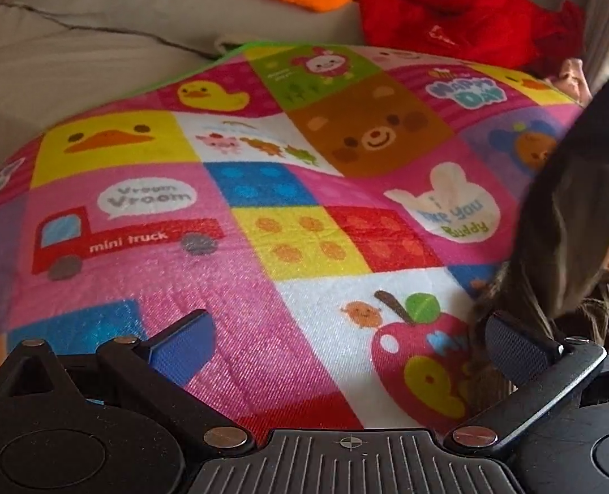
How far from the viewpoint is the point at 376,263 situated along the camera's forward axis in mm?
362

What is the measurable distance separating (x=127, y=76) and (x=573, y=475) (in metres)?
0.843

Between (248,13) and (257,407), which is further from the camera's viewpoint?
(248,13)

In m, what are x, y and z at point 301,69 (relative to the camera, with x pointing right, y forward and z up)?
(-0.010, 0.721, 0.321)

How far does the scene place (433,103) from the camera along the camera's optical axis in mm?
607

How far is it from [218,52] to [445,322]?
0.848 m

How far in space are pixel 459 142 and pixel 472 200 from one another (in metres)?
0.099

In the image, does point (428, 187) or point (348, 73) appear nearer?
point (428, 187)

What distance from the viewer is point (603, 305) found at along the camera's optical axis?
1.069ft

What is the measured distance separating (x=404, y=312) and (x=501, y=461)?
0.268 m

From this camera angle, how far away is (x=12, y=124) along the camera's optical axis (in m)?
0.508

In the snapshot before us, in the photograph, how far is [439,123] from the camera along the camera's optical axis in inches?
23.03

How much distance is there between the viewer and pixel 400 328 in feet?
0.986

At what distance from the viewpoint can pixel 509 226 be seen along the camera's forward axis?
19.21 inches

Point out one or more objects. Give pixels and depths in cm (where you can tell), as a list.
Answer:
- brown garment (579, 207)
- grey sofa (64, 7): 92.3 cm
- play mat (246, 190): 40.3 cm

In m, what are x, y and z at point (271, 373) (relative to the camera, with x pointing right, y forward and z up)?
(-0.020, 0.232, -0.072)

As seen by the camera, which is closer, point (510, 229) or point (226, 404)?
point (226, 404)

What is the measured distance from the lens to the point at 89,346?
0.715ft
